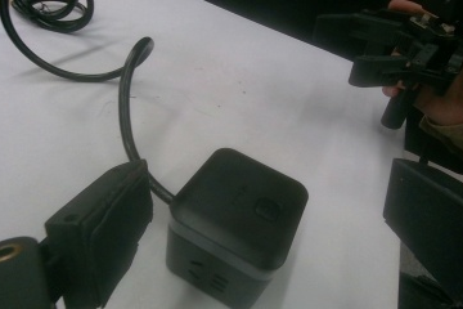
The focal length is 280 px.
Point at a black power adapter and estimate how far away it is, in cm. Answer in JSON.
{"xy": [237, 206], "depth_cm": 13.8}
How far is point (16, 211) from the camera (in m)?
0.170
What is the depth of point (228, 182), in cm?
14.8
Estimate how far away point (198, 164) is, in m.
0.233
